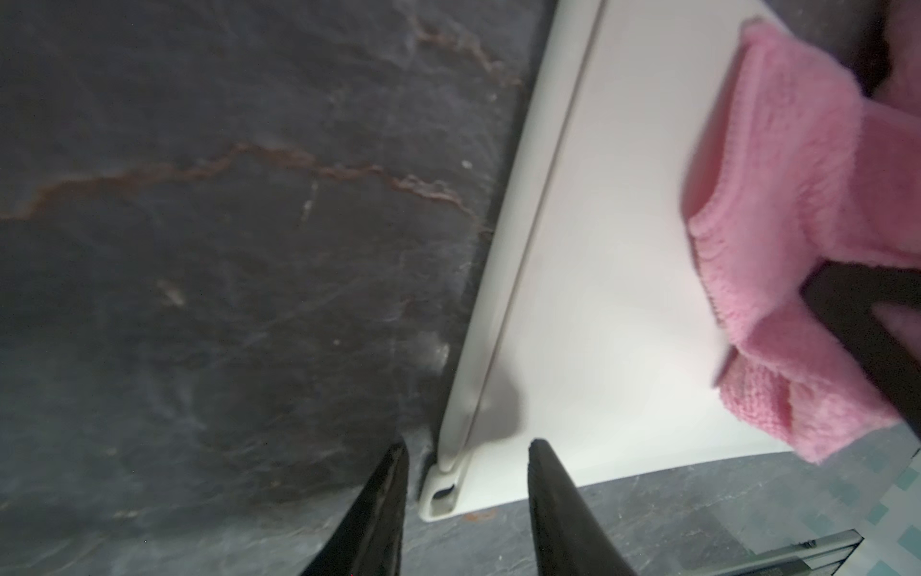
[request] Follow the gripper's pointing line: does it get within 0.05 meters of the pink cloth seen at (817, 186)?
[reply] no
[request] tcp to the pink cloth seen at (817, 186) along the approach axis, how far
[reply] 0.040 meters
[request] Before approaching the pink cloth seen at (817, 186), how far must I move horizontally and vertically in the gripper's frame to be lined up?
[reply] right 0.111 meters, up 0.067 meters
